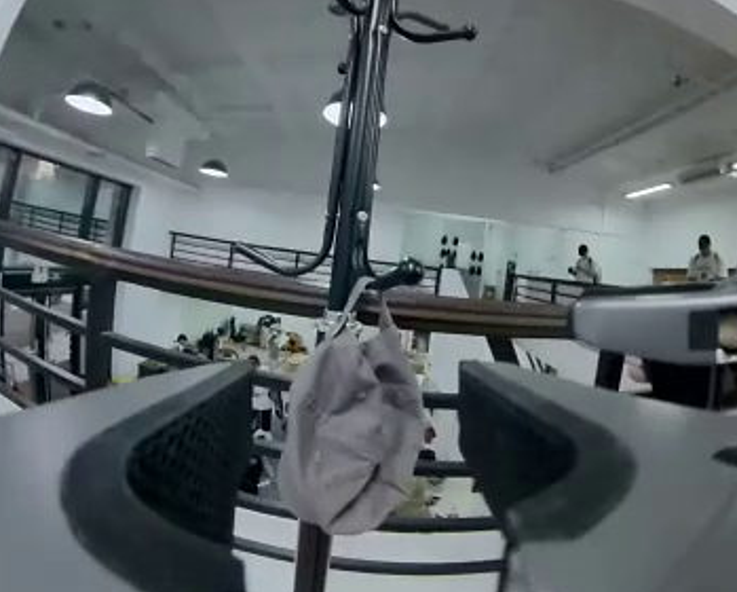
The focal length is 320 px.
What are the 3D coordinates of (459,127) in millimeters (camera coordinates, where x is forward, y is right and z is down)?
(4580, 1520, -2655)

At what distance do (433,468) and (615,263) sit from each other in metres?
7.313

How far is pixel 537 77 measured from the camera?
301.6 centimetres

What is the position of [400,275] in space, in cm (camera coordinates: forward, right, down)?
(25.5, 2.5, -1.5)

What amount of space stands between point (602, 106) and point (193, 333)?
26.736 ft

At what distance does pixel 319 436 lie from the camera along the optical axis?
0.287 m

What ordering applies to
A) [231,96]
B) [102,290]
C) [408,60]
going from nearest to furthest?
[102,290], [408,60], [231,96]

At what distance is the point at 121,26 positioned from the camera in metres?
2.084

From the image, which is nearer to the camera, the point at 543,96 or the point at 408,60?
the point at 408,60

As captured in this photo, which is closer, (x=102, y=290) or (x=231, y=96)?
(x=102, y=290)

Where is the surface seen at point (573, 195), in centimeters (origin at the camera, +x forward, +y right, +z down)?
(559.1, 414.3, -181.1)

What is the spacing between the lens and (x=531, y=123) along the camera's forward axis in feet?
13.745

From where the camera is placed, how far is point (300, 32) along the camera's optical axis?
2433mm

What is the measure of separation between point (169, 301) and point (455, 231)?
583.2 centimetres

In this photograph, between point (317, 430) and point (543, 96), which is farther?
point (543, 96)

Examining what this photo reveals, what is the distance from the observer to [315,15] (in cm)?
216.7

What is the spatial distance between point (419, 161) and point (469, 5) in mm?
3321

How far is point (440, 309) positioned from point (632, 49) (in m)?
3.863

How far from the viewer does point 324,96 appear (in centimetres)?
375.4

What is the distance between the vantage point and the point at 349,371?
295 millimetres

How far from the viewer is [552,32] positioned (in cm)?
221.6

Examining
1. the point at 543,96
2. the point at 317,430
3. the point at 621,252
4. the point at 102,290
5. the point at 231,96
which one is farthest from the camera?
the point at 621,252

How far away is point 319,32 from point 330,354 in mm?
3387
